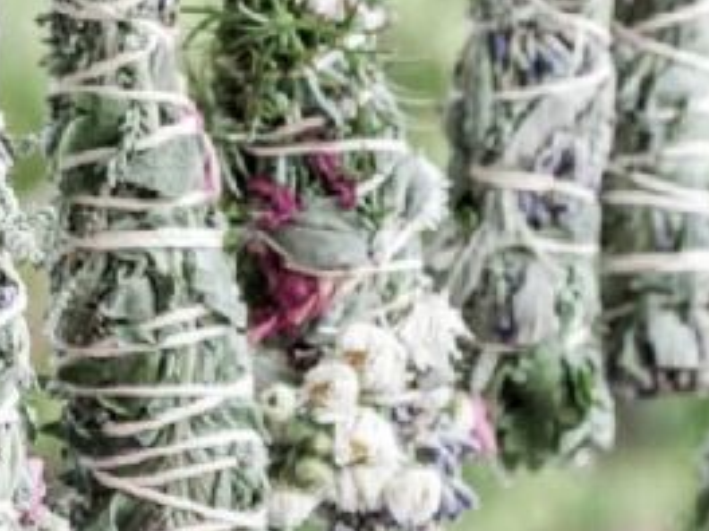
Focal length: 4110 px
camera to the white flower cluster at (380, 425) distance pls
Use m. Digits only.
0.794
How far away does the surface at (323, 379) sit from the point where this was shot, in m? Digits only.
0.795
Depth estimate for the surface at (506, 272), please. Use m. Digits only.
0.826
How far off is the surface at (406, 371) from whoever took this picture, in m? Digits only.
0.803
